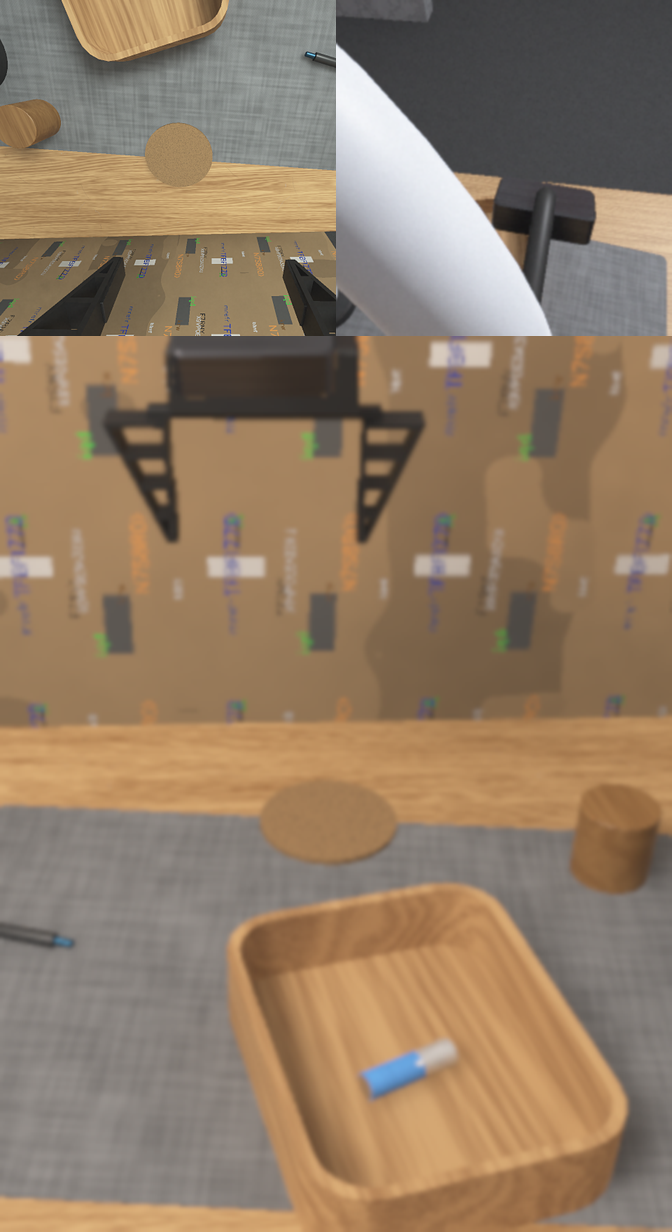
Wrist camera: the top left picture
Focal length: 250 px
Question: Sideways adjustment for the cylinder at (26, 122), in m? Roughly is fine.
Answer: 0.19 to the left

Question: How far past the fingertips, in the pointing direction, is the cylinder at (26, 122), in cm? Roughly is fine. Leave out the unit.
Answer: 15

